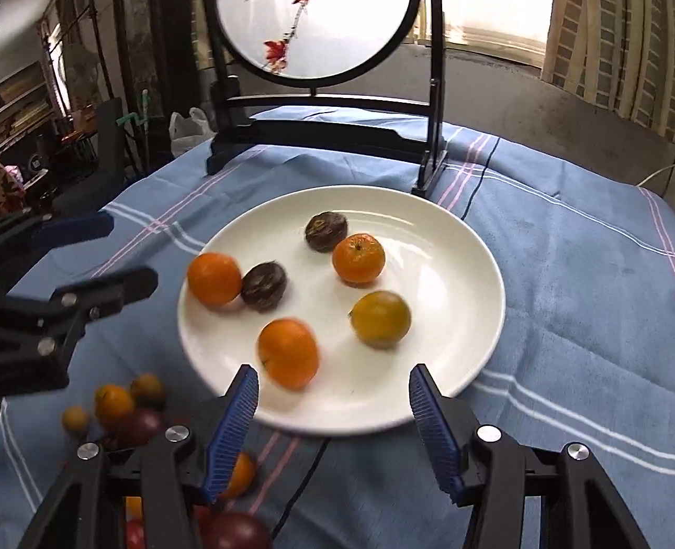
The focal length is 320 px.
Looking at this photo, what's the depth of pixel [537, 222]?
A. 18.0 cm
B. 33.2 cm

B. 33.2 cm

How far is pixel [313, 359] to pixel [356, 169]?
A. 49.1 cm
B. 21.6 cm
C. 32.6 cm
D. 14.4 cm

C. 32.6 cm

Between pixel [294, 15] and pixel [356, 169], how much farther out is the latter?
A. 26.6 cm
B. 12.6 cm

B. 12.6 cm

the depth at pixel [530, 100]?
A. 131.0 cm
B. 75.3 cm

B. 75.3 cm

